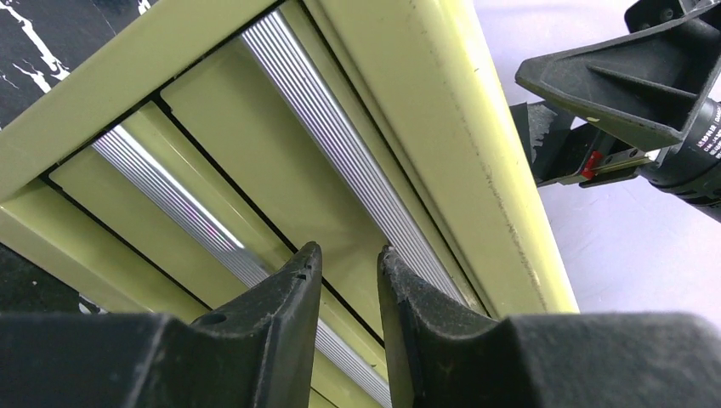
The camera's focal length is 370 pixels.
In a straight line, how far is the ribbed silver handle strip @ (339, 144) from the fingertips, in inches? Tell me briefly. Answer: The ribbed silver handle strip @ (339, 144) lies roughly 2.0 inches from the fingertips.
